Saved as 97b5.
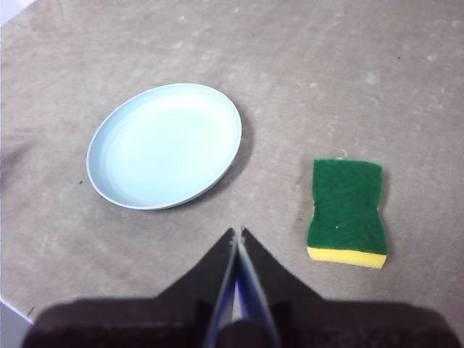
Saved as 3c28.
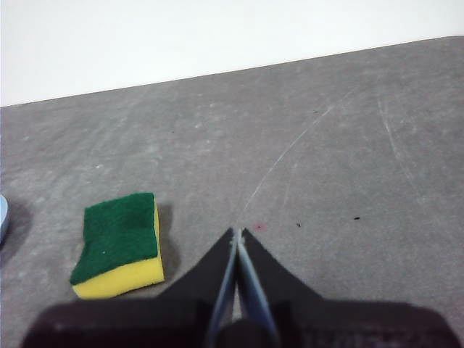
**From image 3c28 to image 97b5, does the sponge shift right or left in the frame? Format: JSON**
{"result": "right"}

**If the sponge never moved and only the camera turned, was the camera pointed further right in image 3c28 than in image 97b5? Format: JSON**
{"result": "yes"}

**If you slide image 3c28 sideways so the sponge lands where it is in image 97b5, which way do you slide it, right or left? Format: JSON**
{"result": "right"}

